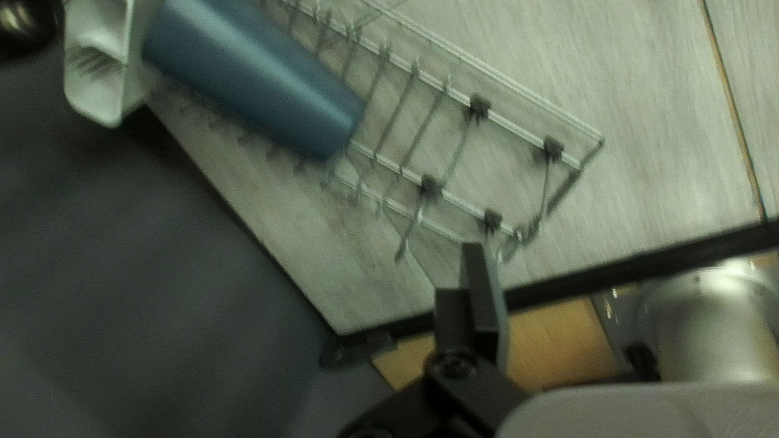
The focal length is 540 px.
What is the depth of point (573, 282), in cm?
52.9
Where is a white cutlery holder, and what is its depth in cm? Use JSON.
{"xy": [97, 66], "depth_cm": 37.3}
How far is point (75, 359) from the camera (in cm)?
43.6
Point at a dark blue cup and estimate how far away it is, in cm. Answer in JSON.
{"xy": [247, 69], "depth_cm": 37.3}
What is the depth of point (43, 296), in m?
0.438
